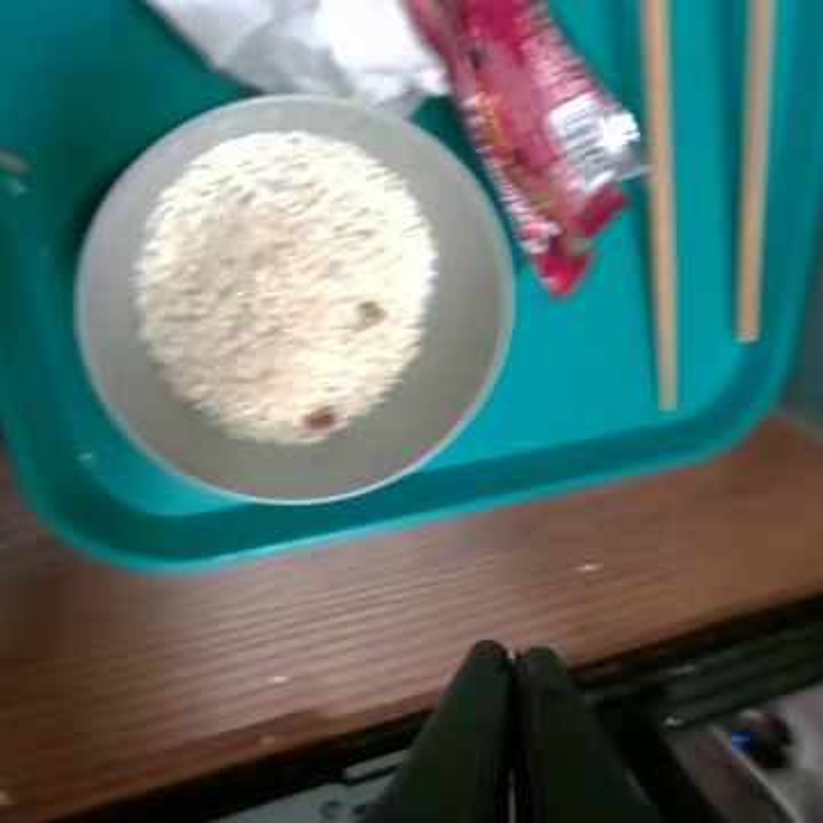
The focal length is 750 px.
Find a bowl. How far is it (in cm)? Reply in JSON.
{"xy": [371, 453], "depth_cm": 24.6}
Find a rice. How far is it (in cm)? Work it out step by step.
Location: (286, 266)
Edge pixels: (250, 440), (313, 135)
Span in the image = √((313 - 250)² + (440 - 135)²) = 311 px
True span ≈ 9.9 cm
Depth = focal length · true span / span in the image = 750 · 9.9 / 311 = 23.9 cm
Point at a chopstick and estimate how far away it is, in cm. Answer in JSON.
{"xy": [657, 69], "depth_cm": 24.6}
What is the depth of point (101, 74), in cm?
20.7
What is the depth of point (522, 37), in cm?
22.6
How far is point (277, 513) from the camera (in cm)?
28.1
